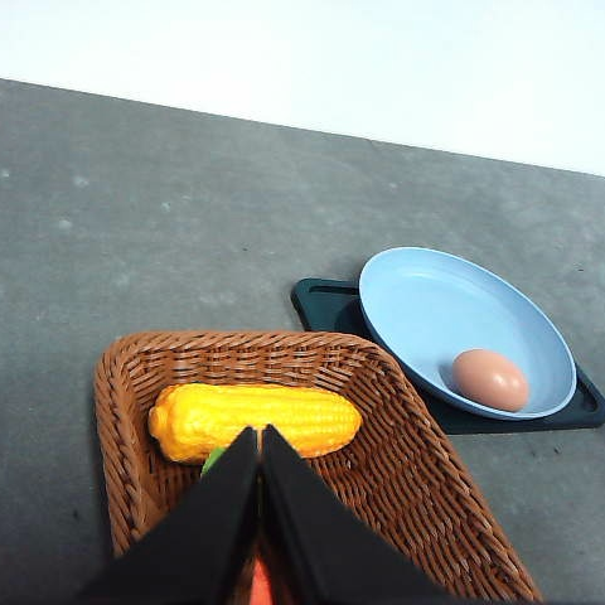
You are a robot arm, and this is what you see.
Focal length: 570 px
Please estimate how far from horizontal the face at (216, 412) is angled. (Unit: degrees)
23 deg
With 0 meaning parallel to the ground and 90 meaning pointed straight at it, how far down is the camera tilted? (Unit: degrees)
36 deg
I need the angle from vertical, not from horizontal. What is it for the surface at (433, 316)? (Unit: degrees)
87 deg
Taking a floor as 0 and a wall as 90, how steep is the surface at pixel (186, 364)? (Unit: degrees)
73 deg
